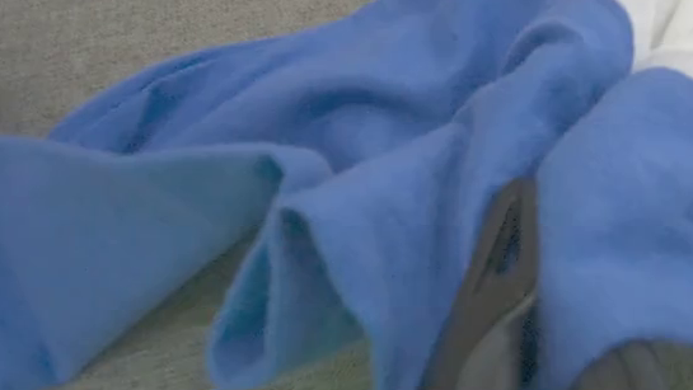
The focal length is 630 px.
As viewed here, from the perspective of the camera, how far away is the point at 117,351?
0.169 metres

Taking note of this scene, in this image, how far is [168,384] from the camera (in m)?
0.162

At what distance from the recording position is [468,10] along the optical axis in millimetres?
175

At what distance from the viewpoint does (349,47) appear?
0.622 ft

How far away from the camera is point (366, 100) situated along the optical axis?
175mm

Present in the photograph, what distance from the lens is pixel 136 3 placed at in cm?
22.3

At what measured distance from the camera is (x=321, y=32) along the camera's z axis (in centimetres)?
19.7

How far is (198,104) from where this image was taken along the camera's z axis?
0.194 meters
